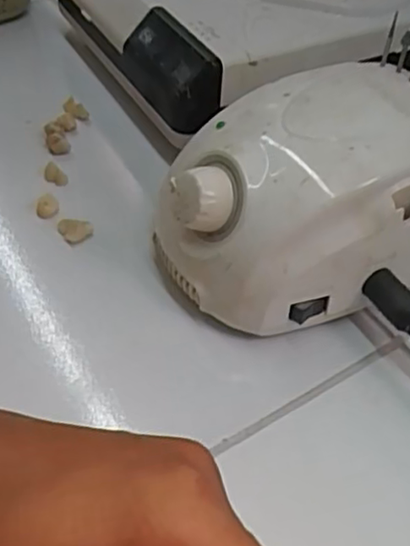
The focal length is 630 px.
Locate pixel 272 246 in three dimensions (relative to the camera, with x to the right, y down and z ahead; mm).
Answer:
(28, -12, 262)

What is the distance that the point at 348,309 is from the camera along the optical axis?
29.6 centimetres

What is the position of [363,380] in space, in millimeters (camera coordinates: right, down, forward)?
(71, 47, 286)

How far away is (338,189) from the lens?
0.862ft

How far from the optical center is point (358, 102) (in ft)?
0.948

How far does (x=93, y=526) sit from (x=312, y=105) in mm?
203

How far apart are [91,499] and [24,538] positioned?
18 mm

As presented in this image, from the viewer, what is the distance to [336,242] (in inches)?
10.45

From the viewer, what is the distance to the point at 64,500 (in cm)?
16.8

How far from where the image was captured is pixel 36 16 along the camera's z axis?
49.2 cm

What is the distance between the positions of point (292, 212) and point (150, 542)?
5.59 inches

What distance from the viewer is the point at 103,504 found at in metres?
0.167

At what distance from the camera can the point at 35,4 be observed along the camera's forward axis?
0.520m

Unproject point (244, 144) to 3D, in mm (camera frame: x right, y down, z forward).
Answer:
(18, -59, 281)

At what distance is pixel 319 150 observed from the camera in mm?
268

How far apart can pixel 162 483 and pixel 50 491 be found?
0.029 m
